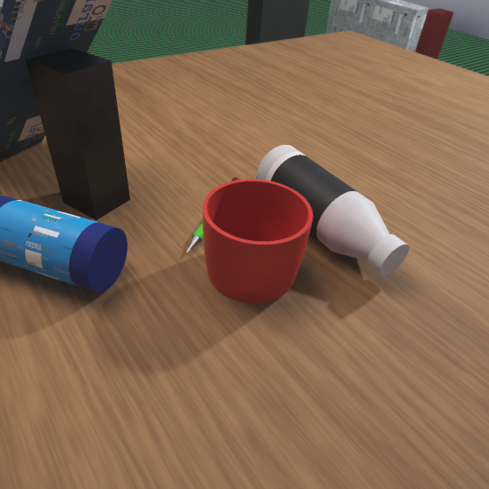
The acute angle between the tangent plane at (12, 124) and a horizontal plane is 48°.
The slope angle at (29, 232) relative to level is 36°.
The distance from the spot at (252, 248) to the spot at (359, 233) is 3.9 inches.
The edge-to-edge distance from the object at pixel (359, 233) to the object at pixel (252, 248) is 0.8 inches.
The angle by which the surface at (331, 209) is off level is 46°.
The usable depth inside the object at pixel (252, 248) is 2.3 inches.
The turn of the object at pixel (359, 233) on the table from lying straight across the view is 57°.
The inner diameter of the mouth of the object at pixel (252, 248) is 2.8 inches.
